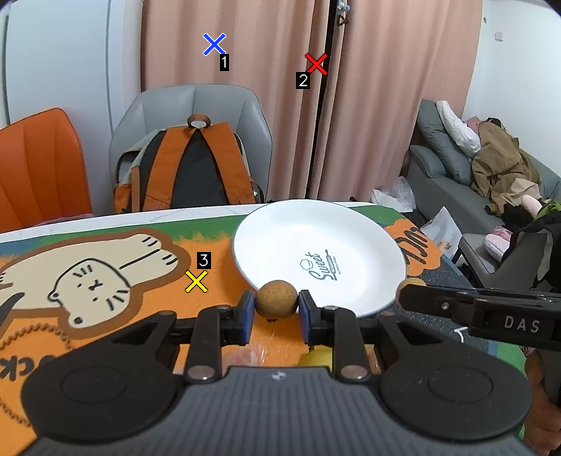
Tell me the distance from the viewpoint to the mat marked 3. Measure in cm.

28.4

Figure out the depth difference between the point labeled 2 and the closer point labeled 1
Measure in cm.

15.8

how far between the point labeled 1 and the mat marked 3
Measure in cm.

127.4

